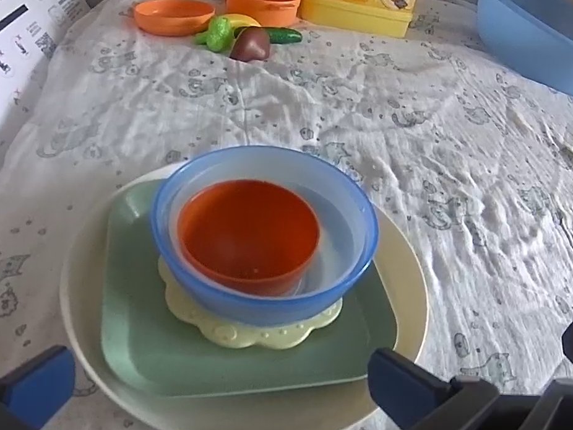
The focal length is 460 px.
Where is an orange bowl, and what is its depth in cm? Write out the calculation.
Position in the image: (250, 236)
Opposite edges: (183, 207), (311, 260)
Span in the image = √((311 − 183)² + (260 − 207)²) = 139 px
Real span ≈ 6.6 cm
Depth = focal length × real span / span in the image = 460 × 6.6 / 139 = 21.8 cm
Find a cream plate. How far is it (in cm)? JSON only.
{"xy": [292, 418], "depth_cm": 18.4}
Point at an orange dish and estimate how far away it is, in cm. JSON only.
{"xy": [158, 21], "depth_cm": 45.4}
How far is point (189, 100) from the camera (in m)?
0.381
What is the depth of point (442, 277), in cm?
26.0
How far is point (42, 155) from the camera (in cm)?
32.2
